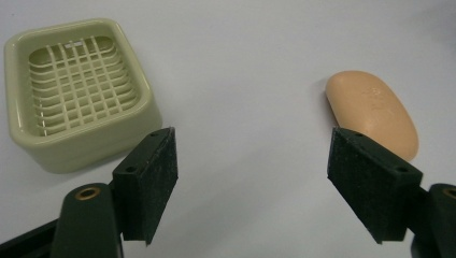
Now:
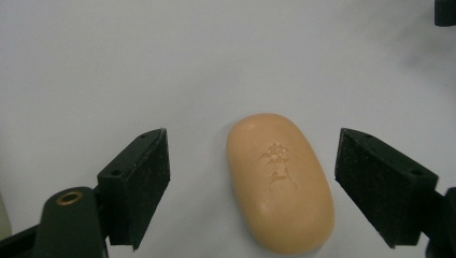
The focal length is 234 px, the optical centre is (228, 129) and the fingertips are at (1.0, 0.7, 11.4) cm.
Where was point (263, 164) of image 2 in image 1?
[364, 98]
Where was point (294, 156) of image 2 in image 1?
[386, 97]
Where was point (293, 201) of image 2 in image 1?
[389, 124]
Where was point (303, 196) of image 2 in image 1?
[397, 122]
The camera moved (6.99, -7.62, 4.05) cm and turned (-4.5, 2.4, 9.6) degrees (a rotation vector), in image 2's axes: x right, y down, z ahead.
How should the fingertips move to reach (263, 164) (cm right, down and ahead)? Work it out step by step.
Match in image 1: (364, 98)
Lens distortion: small
Without the rotation = (364, 98) rotated by (4.5, -2.4, -9.6) degrees = (345, 59)
Disparity in y = 59 - 164 = -105 px
Pixels from centre = 59 - 129 = -70 px
Depth = (focal length · move down - pixels from centre · move ahead) / disparity = (234 · (-7.62) - (-70) · 4.05) / (-105) = (-1783.08 - (-283.5)) / (-105) = -1499.58 / (-105) = 14.3 cm
Right of the camera = (x - centre x) · depth / focal length = (263 - 228) · 14.3 / 234 = 2.1 cm
Down from the camera = (y - centre y) · depth / focal length = (164 - 129) · 14.3 / 234 = 2.1 cm
Offset = (right, down, depth) - fingertips = (2.1, 2.1, 14.3) - (1.0, 0.7, 11.4) = (1.1, 1.4, 2.9) cm
Between the fingers? no
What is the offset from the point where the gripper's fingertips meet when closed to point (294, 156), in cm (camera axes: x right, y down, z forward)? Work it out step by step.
Match in image 1: (386, 97)
Lens distortion: small
Without the rotation = (386, 97) rotated by (4.5, -2.4, -9.6) degrees = (366, 54)
Disparity in y = 54 - 156 = -102 px
Pixels from centre = 54 - 129 = -75 px
Depth = (focal length · move down - pixels from centre · move ahead) / disparity = (234 · (-7.62) - (-75) · 4.05) / (-102) = (-1783.08 - (-303.75)) / (-102) = -1479.33 / (-102) = 14.5 cm
Right of the camera = (x - centre x) · depth / focal length = (294 - 228) · 14.5 / 234 = 4.1 cm
Down from the camera = (y - centre y) · depth / focal length = (156 - 129) · 14.5 / 234 = 1.7 cm
Offset = (right, down, depth) - fingertips = (4.1, 1.7, 14.5) - (1.0, 0.7, 11.4) = (3.1, 1.0, 3.1) cm
Between the fingers? no
